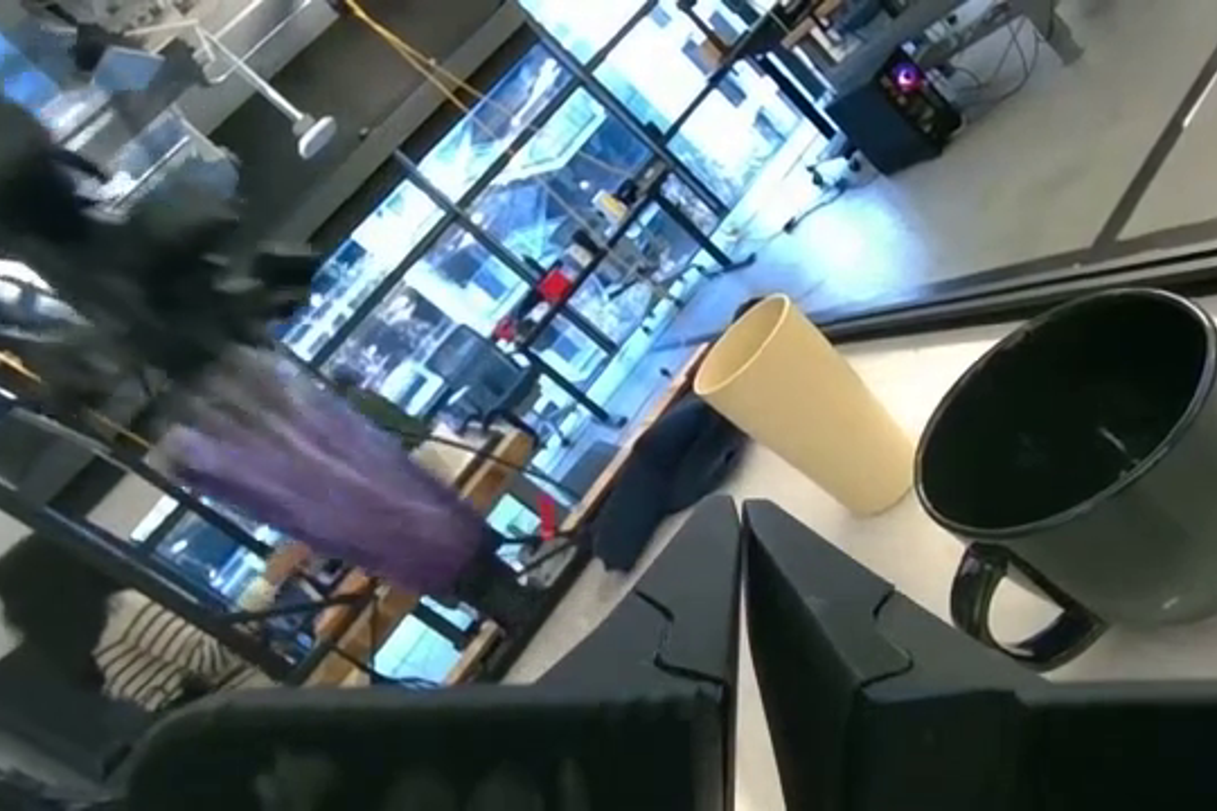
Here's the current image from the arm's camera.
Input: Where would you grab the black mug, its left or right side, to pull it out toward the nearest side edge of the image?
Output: Right.
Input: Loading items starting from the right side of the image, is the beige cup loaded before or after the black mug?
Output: After.
